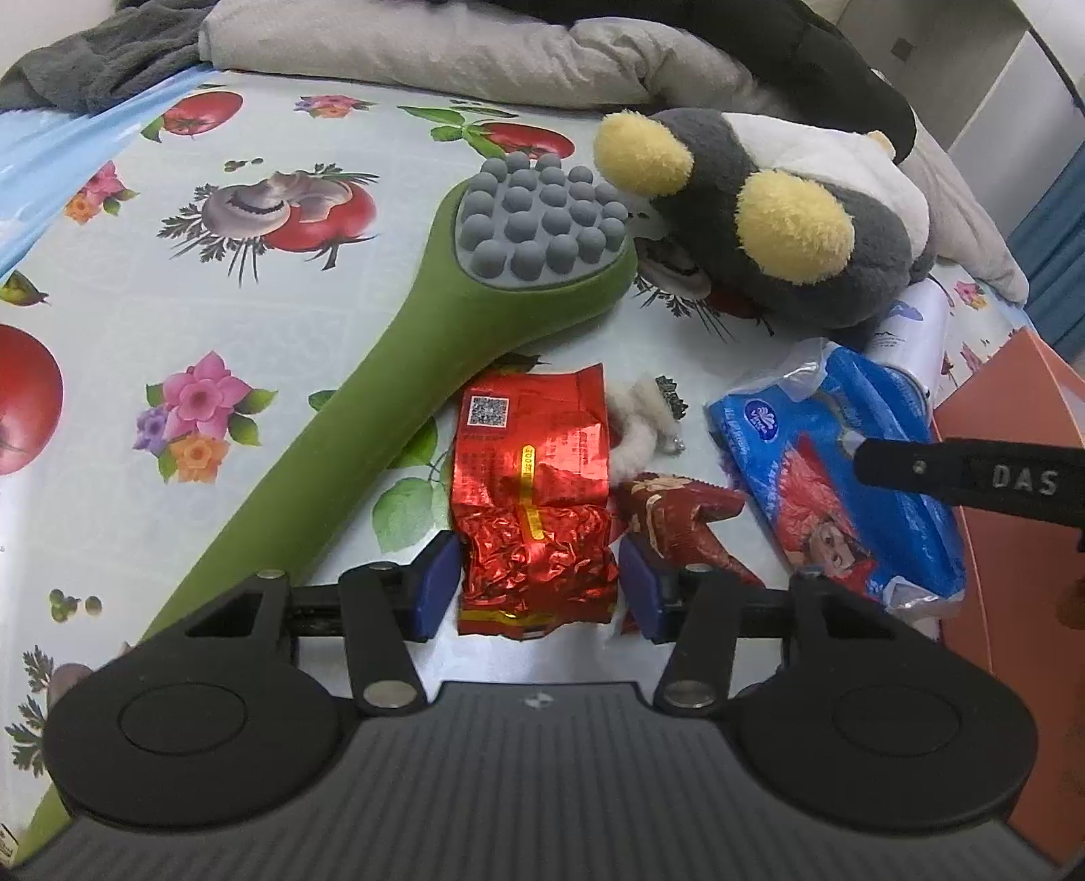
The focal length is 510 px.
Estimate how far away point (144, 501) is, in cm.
14.4
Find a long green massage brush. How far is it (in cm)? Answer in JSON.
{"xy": [529, 252], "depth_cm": 19.6}
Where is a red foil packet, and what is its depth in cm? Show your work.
Location: (533, 451)
Edges: (451, 508), (606, 499)
Size in the image = sqrt((606 - 451)^2 + (508 - 499)^2) = 155 px
True size ≈ 5.3 cm
Distance from the camera = focal length * true size / size in the image = 510 * 5.3 / 155 = 17.4 cm
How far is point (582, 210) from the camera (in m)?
0.216
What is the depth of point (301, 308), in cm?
20.6
